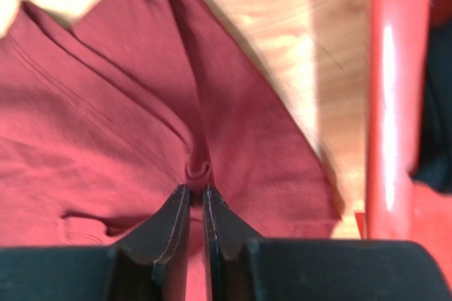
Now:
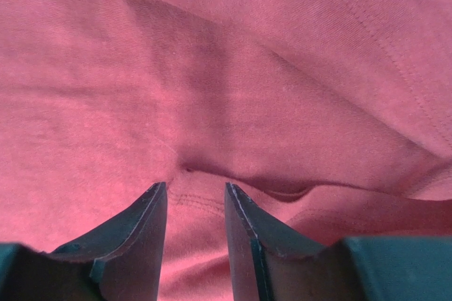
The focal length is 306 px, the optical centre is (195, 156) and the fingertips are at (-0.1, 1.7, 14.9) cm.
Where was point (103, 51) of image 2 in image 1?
out of view
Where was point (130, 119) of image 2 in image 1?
[27, 188]
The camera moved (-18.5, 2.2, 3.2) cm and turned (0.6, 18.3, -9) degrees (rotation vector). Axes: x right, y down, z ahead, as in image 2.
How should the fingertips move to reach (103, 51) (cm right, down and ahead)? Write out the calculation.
Same point in image 1: out of view, so can't triangulate
Depth ≈ 15.6 cm
Right of the camera = (x − centre x) × depth / focal length = (103 − 195) × 15.6 / 306 = -4.7 cm
Down from the camera = (y − centre y) × depth / focal length = (51 − 156) × 15.6 / 306 = -5.4 cm
From the fingertips = (right, down, depth) − fingertips = (-4.7, -5.4, 15.6) − (-0.1, 1.7, 14.9) = (-4.6, -7.1, 0.7) cm
If I closed now, would that point be between the fingertips? no
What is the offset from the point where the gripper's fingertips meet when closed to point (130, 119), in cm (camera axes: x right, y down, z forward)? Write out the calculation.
Same point in image 1: (27, 188)
Lens distortion: small
With the camera's turn undone = (27, 188) rotated by (-0.6, -18.3, 9) degrees = (-138, 157)
Shift in x = -138 − 130 = -268 px
Pixels from centre = -138 − 195 = -333 px
Depth = (focal length × move right − pixels from centre × move ahead) / shift = (306 × (-18.5) − (-333) × 3.2) / (-268) = (-5661 − (-1065.6)) / (-268) = -4595.4 / (-268) = 17.1 cm
Right of the camera = (x − centre x) × depth / focal length = (130 − 195) × 17.1 / 306 = -3.6 cm
Down from the camera = (y − centre y) × depth / focal length = (119 − 156) × 17.1 / 306 = -2.1 cm
From the fingertips = (right, down, depth) − fingertips = (-3.6, -2.1, 17.1) − (-0.1, 1.7, 14.9) = (-3.5, -3.8, 2.2) cm
If I closed now, would that point be between the fingertips? no
